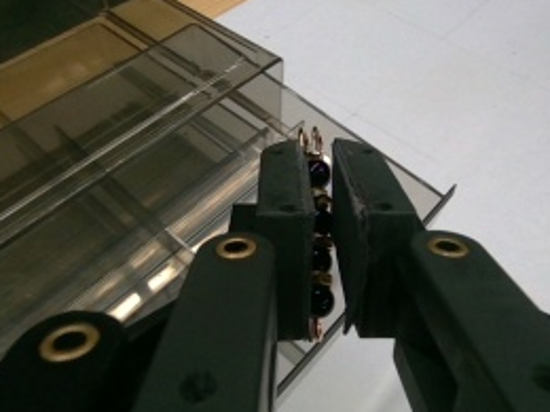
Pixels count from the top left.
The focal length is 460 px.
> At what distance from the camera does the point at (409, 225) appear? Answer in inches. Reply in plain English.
Seen from the camera, the point at (409, 225) lies at a depth of 3.3 in.
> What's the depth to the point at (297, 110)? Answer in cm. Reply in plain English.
The distance between the lens and the point at (297, 110) is 19.9 cm.
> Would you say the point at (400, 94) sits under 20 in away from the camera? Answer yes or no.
yes
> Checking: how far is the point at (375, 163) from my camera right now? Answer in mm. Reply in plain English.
The range from the camera to the point at (375, 163) is 103 mm.
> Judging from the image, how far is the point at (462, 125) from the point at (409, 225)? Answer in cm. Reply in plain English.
Between the point at (462, 125) and the point at (409, 225), the distance is 25.4 cm.
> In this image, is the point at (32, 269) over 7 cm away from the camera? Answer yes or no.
yes
